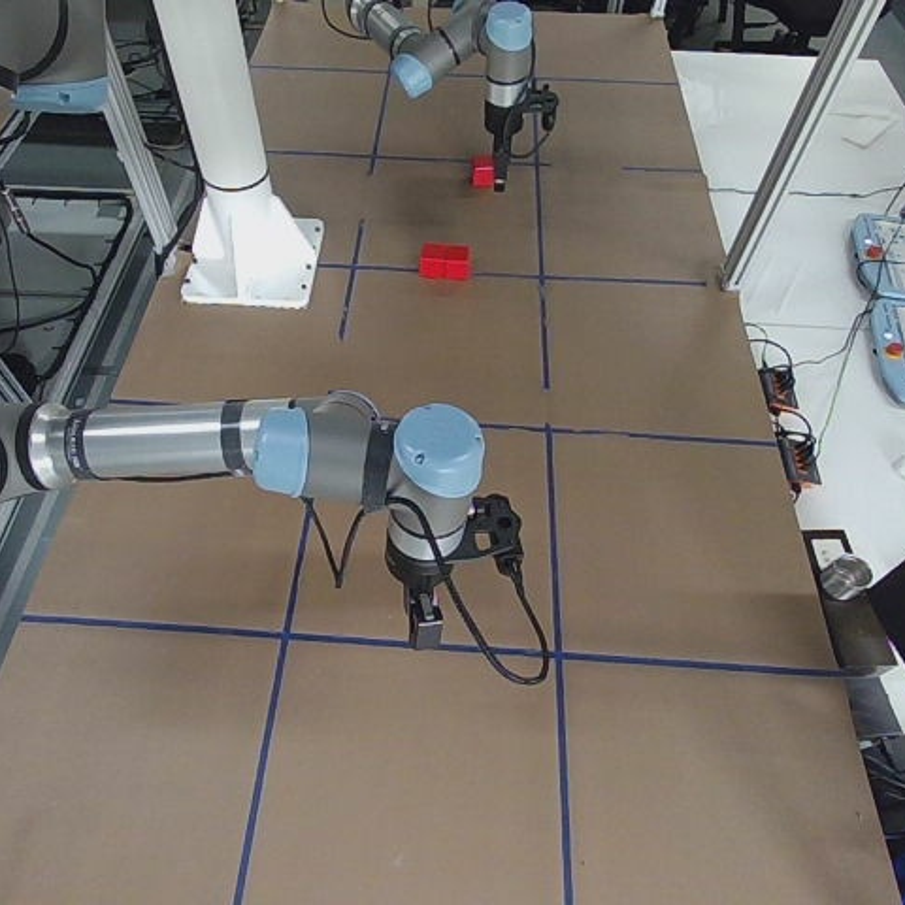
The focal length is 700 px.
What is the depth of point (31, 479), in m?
0.722
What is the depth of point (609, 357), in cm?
134.2
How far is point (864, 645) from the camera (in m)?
1.050
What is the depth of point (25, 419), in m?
0.715
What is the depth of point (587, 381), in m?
1.303
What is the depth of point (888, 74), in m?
2.168
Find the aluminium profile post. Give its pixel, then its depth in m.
(856, 29), 1.015 m
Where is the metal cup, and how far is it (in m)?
(843, 577), 1.087 m
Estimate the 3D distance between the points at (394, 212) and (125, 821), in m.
1.267
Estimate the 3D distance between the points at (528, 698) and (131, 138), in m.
1.153
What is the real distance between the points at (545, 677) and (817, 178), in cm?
160.4
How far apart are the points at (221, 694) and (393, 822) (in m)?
0.291
